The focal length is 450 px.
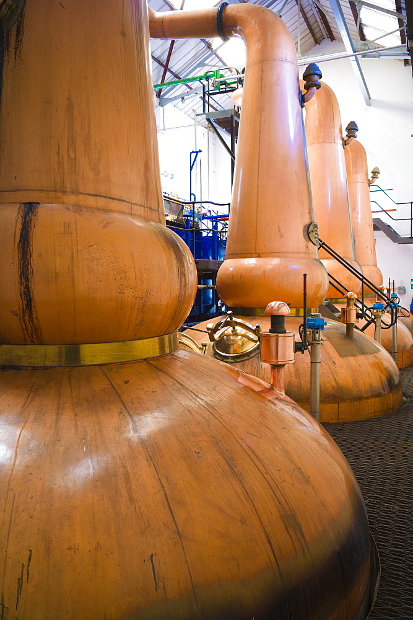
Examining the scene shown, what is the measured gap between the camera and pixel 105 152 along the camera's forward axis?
3.84ft

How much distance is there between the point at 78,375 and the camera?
107 cm

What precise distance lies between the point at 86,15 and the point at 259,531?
1.30 m

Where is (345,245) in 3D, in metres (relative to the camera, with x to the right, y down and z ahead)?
(1.63, -0.75, 5.26)

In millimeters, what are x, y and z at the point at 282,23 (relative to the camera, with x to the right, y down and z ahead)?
(575, -2175, 3434)

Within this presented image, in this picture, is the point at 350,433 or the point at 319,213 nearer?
the point at 350,433

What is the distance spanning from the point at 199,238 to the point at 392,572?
23.3ft

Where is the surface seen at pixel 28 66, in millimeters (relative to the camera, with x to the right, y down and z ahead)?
(-441, -604, 1120)

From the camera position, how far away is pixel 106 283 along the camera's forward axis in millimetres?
1082

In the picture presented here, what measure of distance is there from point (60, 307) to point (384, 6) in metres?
12.6

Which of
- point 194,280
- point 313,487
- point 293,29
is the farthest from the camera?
point 293,29

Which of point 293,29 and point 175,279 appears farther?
point 293,29

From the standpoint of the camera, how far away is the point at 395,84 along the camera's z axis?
15.5m

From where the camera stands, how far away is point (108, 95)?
3.88ft

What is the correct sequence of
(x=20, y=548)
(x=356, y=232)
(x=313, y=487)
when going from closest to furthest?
1. (x=20, y=548)
2. (x=313, y=487)
3. (x=356, y=232)

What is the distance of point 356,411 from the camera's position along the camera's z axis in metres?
3.33

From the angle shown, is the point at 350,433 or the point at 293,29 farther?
the point at 293,29

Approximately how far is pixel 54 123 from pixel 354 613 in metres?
1.42

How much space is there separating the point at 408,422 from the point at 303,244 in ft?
5.07

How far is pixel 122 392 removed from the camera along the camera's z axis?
104cm

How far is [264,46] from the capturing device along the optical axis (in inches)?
132

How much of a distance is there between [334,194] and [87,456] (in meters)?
4.84

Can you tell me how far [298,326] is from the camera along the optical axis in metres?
3.19
